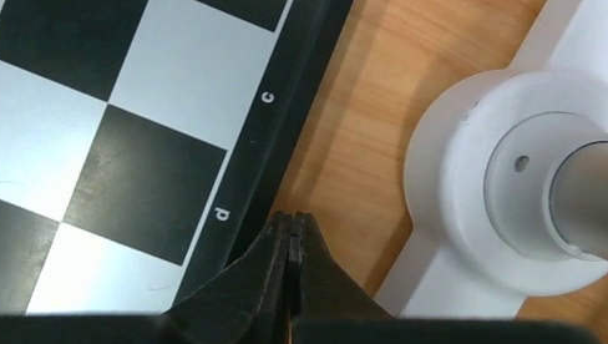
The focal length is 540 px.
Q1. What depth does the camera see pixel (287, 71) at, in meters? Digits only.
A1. 0.135

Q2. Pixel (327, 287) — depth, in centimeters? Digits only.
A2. 9.1

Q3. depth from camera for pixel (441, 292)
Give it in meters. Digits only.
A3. 0.136

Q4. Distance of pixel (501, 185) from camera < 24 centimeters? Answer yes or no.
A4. yes

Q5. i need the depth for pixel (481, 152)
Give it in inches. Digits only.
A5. 5.0

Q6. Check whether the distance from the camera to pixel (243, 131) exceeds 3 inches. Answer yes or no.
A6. yes

